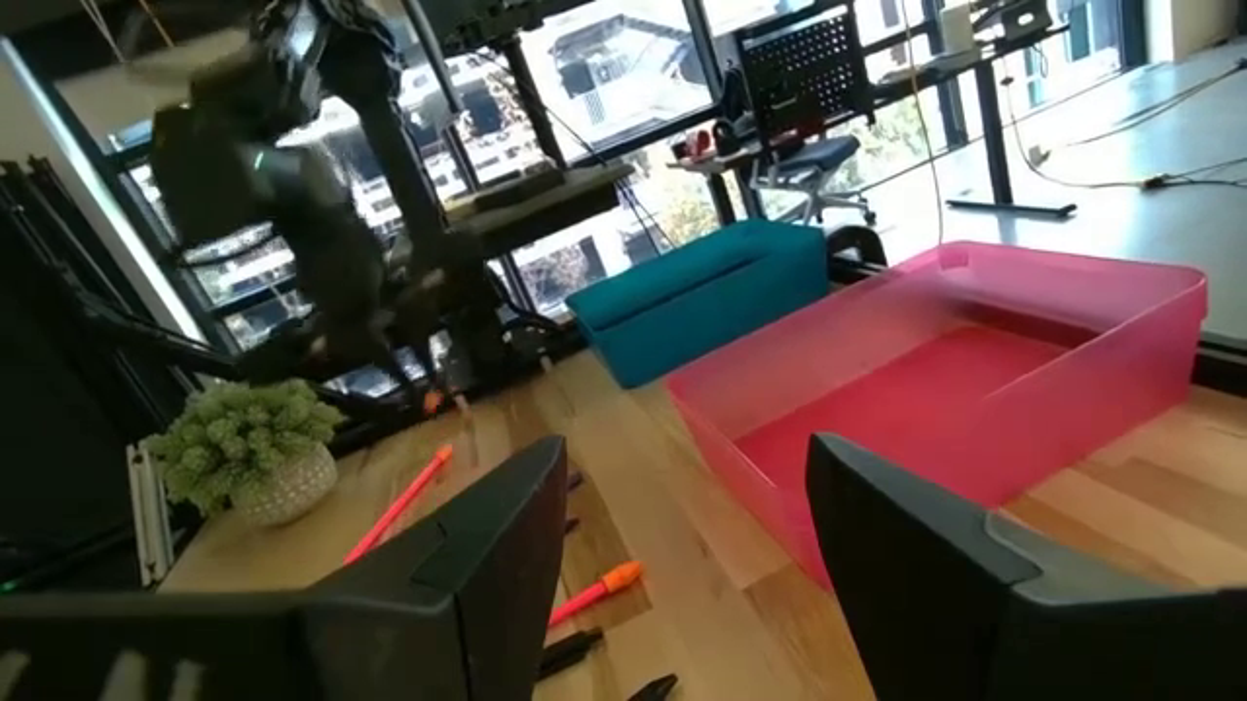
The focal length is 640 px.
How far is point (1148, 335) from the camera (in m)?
0.31
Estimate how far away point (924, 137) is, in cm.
343.3
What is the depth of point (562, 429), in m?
0.58
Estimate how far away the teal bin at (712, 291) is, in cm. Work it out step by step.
Physical size ≈ 25.5 cm
Opposite edges: (593, 347), (822, 235)
Size in the image = √((822 − 593)² + (347 − 235)²) = 255 px
Depth = focal length × physical size / size in the image = 640 × 25.5 / 255 = 64.0 cm
